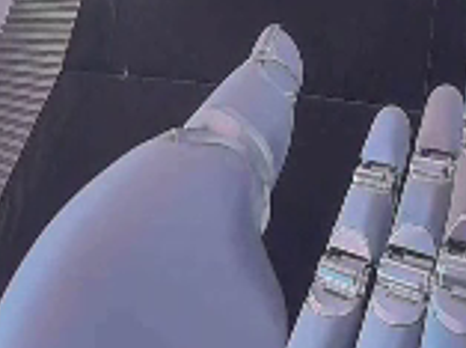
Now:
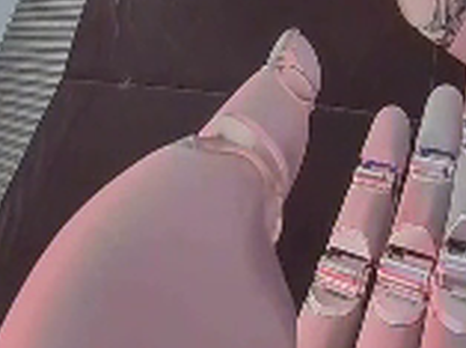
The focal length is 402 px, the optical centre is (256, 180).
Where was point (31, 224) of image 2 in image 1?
[31, 215]
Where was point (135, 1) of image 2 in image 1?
out of view
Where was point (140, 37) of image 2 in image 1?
[139, 29]
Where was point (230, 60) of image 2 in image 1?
[227, 52]
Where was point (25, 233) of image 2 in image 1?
[25, 224]
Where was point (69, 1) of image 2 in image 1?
out of view
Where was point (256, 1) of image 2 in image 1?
out of view
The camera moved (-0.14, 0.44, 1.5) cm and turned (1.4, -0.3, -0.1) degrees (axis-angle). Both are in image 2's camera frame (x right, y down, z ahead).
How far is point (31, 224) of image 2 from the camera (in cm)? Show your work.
Same point in image 1: (31, 215)
Lens distortion: too large to triangulate
Depth by eye ≈ 92.6 cm
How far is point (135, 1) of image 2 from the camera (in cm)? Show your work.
Same point in image 1: out of view, so can't triangulate
Depth by eye ≈ 103.3 cm
